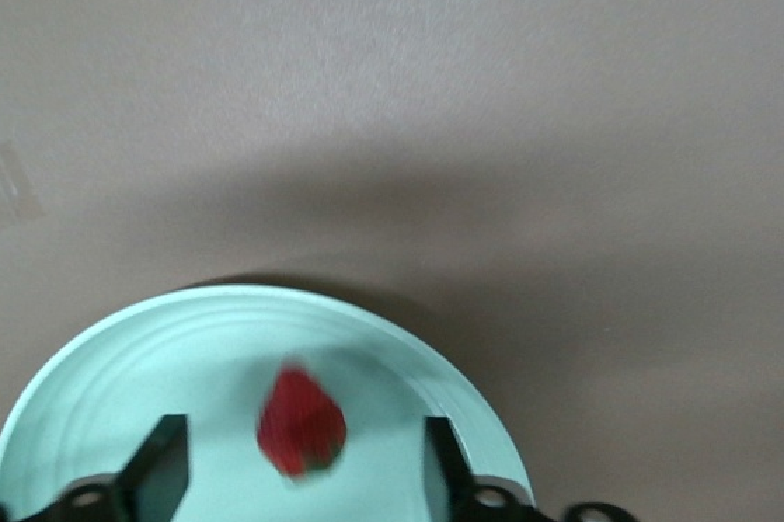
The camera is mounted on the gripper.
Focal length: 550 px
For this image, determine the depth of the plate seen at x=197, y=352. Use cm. It's roughly 19.9 cm from the lens.
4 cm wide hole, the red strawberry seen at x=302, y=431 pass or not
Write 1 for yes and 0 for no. 1
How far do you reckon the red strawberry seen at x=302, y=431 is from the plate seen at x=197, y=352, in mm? Roughly 49 mm.
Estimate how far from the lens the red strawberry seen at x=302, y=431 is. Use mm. I'd say 181 mm.
